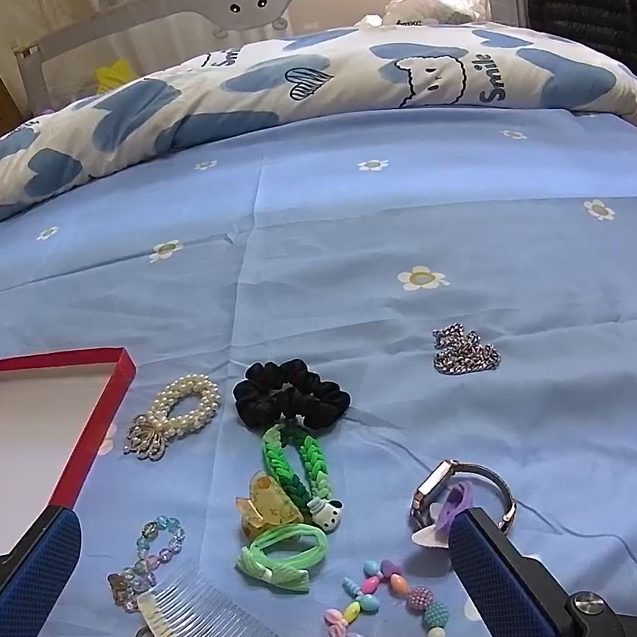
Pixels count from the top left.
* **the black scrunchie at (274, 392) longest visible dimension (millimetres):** 88
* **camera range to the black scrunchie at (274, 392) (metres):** 0.35
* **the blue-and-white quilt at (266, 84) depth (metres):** 0.77
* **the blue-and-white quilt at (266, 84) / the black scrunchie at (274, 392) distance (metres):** 0.76
